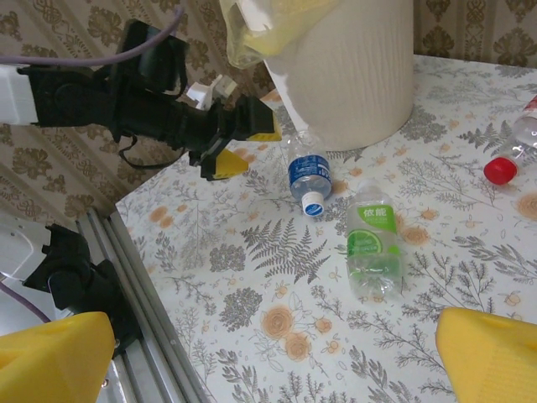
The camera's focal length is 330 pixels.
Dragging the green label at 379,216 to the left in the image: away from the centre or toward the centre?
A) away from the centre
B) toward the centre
B) toward the centre
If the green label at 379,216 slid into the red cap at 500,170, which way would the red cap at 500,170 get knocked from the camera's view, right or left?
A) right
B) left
A) right
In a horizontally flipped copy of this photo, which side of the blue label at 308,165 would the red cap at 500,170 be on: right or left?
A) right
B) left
B) left
